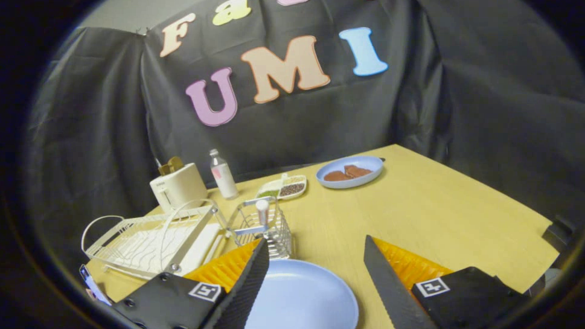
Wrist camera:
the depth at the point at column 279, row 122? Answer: Looks like 93.6 cm.
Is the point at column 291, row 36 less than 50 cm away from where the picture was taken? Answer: no
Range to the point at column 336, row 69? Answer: The depth is 80.4 cm.
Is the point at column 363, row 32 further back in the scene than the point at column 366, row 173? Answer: yes
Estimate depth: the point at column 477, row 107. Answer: Its depth is about 51.2 cm.
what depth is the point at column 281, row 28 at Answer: The depth is 78.0 cm.
